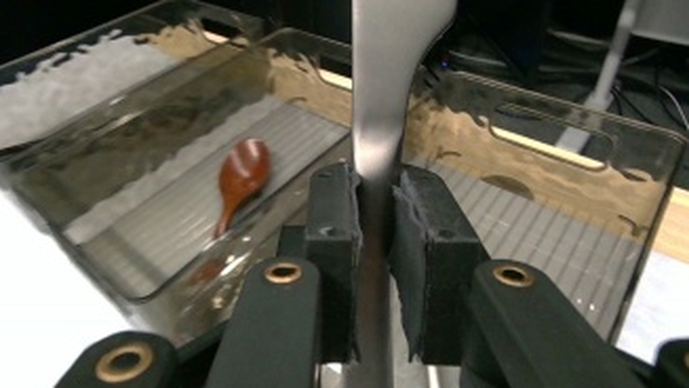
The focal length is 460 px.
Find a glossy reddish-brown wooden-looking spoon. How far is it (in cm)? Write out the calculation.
Position in the image: (243, 176)
Edges: (221, 187), (261, 190)
Apparent span = sqrt((261 - 221)**2 + (190 - 187)**2) = 40 px
Actual span ~ 3.2 cm
Distance from the camera = focal length * actual span / apparent span = 460 * 3.2 / 40 = 36.8 cm
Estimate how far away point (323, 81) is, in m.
0.44
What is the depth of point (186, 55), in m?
0.57
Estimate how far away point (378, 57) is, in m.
0.08
